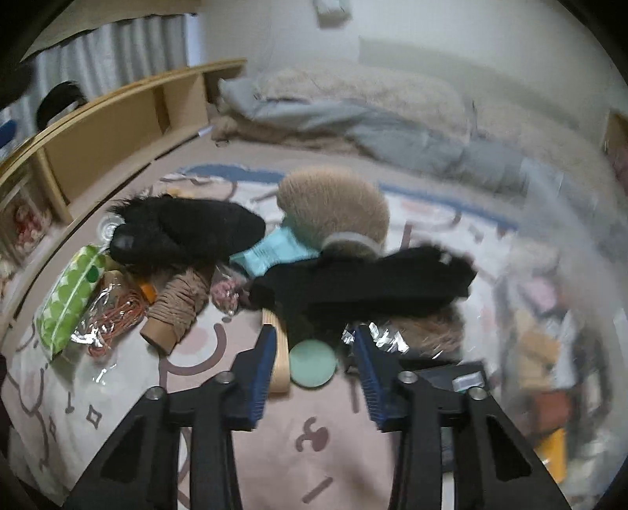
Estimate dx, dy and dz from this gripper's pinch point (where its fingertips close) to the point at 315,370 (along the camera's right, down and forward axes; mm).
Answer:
(-2, 62, 94)

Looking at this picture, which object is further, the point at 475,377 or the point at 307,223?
the point at 307,223

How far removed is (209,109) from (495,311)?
1.16m

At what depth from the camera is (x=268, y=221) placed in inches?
15.38

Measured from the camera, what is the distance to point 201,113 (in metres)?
0.77

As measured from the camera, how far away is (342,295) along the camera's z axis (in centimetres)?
20.3

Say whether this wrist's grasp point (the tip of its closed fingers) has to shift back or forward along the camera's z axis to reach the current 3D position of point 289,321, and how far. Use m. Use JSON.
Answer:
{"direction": "forward", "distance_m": 0.102}

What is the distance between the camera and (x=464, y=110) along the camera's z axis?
1.641ft

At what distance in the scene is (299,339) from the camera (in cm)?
23.6

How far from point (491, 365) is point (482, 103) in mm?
892

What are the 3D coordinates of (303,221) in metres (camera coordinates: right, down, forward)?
(-0.015, -0.056, 0.281)

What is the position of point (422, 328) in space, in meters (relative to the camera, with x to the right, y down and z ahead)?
(0.098, 0.054, 0.203)

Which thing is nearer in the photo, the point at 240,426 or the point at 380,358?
the point at 240,426

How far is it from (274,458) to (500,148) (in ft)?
2.70

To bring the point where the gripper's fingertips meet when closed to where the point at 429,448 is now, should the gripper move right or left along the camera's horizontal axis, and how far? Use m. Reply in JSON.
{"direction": "right", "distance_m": 0.028}

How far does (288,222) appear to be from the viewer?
0.31 m

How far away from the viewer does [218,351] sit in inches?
9.79

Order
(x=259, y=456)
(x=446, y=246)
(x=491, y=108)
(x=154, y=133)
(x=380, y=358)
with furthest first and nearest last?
(x=154, y=133) → (x=491, y=108) → (x=446, y=246) → (x=259, y=456) → (x=380, y=358)

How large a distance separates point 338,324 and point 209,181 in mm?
438

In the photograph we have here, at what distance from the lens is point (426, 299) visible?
198 millimetres

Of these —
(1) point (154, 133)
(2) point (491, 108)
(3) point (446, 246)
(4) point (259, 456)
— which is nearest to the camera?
(4) point (259, 456)

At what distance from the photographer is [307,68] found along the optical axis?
0.59 m

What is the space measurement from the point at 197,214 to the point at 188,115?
0.89m

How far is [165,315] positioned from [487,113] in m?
0.95

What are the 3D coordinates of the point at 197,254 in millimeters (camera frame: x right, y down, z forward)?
(-141, -18, 263)

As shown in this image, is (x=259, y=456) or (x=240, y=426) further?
(x=259, y=456)

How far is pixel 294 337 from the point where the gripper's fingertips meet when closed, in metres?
0.11
